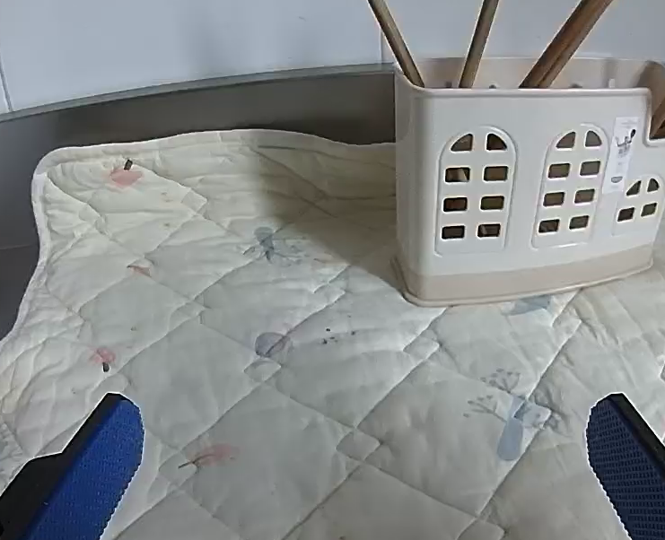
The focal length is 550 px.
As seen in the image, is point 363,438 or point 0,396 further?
point 0,396

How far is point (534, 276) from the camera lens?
34.6 centimetres

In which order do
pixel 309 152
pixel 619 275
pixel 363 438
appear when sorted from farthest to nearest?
1. pixel 309 152
2. pixel 619 275
3. pixel 363 438

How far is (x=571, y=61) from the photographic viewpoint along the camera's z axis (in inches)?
12.91

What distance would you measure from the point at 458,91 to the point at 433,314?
0.141 metres

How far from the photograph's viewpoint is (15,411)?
0.285 meters

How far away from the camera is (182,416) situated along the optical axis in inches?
11.25

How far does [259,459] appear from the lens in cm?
26.1

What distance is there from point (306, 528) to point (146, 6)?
382 mm

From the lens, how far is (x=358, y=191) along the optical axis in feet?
1.450

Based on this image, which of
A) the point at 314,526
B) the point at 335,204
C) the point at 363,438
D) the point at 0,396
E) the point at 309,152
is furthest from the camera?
the point at 335,204

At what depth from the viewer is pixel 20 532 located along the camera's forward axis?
2.64 inches

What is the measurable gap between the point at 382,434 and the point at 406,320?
9.0cm

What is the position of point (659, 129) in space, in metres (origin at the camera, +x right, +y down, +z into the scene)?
(0.209, -0.089, 0.303)

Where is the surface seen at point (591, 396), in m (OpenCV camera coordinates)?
(0.140, 0.070, 0.274)

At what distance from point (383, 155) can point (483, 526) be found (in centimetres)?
27.9

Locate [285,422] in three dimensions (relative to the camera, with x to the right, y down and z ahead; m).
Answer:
(-0.025, 0.079, 0.279)

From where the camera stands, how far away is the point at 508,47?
16.73 inches

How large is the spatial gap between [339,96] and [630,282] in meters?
0.258

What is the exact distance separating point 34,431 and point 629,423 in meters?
0.298

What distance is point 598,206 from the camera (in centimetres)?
31.9

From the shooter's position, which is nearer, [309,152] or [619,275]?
[619,275]

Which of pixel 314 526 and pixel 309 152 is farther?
pixel 309 152
